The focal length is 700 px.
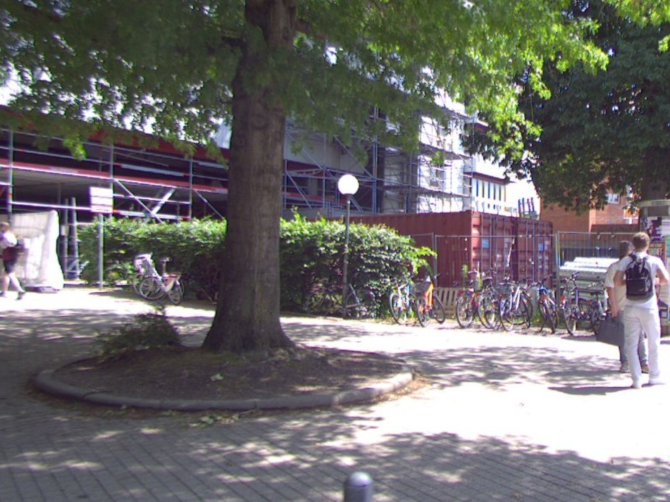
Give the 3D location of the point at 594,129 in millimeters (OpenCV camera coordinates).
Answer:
(8824, -4016, 22864)

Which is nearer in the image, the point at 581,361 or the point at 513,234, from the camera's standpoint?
the point at 581,361

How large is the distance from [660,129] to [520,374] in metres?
17.9

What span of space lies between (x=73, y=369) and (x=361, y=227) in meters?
9.17

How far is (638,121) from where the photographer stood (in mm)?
22670

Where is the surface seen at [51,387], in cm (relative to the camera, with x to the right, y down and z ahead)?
(-251, 119, 679)

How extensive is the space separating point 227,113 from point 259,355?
2.71 m

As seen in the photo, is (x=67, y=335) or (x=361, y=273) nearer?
(x=67, y=335)

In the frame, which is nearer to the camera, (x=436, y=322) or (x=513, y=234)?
(x=436, y=322)

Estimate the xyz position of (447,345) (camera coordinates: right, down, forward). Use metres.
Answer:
(1.80, 1.45, 10.99)

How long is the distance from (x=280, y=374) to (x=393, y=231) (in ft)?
32.1

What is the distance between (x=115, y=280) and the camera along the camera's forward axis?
21253 millimetres

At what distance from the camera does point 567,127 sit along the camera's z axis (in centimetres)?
2479

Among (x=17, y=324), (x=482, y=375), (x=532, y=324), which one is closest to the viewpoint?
(x=482, y=375)

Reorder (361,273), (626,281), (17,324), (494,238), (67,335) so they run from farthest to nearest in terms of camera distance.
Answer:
1. (494,238)
2. (361,273)
3. (17,324)
4. (67,335)
5. (626,281)

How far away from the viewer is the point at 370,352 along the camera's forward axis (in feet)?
29.8

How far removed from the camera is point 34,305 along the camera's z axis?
51.5 feet

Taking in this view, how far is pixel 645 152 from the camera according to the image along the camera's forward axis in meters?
24.5

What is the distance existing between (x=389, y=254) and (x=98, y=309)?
20.6 ft

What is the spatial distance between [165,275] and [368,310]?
4868 mm

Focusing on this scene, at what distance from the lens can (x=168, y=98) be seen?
990 cm

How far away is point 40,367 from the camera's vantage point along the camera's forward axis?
8.64 m

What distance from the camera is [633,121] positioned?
74.5 feet
